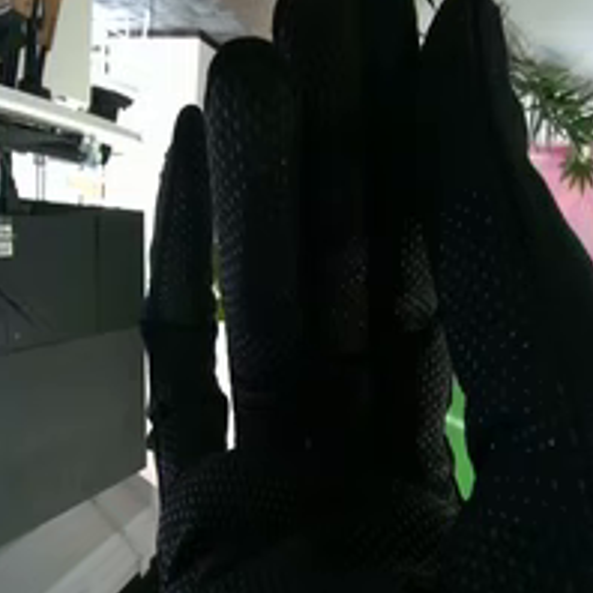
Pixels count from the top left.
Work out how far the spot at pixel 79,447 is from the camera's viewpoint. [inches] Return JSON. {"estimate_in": 26.7}
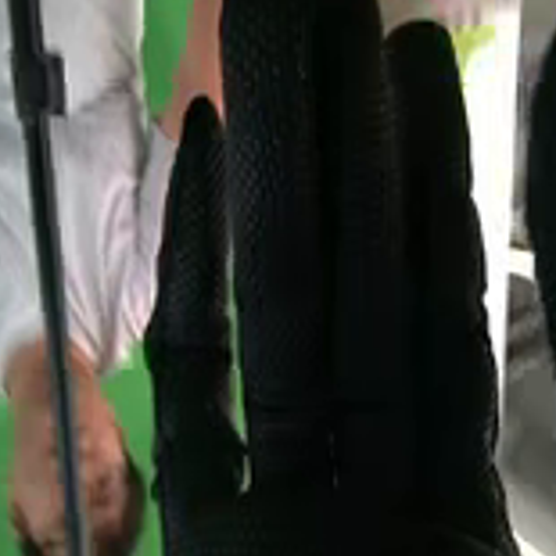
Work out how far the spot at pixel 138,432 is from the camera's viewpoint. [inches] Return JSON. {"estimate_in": 60.6}
